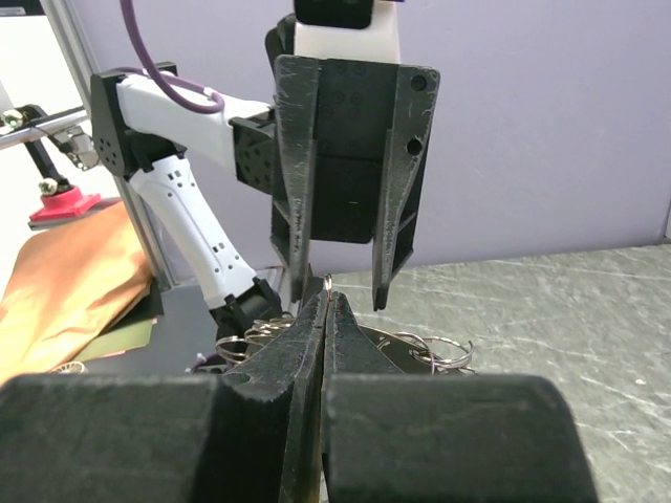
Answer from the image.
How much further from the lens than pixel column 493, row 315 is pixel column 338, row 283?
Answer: 140 mm
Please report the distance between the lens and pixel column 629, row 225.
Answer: 822 mm
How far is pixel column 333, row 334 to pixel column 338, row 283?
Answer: 714 mm
